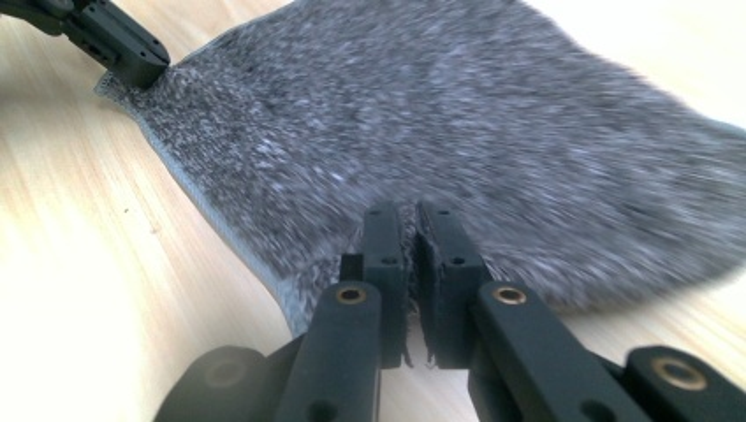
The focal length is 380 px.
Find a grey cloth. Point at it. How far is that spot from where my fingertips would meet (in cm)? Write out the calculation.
Where the fingertips would meet: at (402, 232), depth ≈ 11.2 cm
Grey cloth: at (356, 102), depth ≈ 21.3 cm
Ahead = object depth − fingertip depth = 21.3 − 11.2 = 10.1 cm
Right of the fingertips ≈ -1.8 cm
Down from the fingertips ≈ -6.7 cm
Straight-line distance = √(ahead² + right² + down²) = √(10.1² + (-1.8)² + (-6.7)²) = 12.3 cm
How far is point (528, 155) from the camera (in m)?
0.20
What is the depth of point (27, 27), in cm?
25.7
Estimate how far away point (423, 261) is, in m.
0.10
